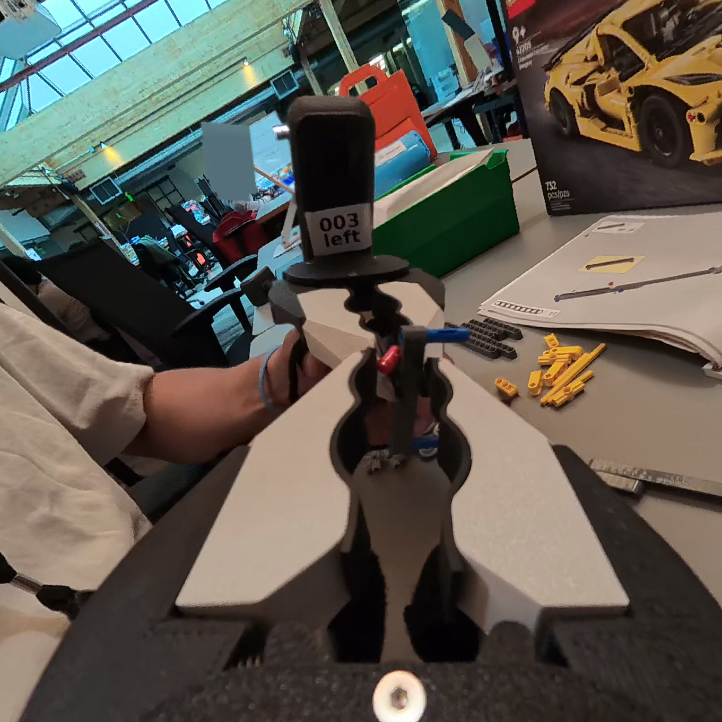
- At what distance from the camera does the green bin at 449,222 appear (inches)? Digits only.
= 22.2
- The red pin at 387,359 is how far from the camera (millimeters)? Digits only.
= 149
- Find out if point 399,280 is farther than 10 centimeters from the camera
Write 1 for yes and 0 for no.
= 1
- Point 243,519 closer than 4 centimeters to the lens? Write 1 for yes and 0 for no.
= 0
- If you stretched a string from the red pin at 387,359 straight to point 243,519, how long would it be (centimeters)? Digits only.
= 8.3
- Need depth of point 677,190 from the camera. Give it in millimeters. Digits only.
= 417
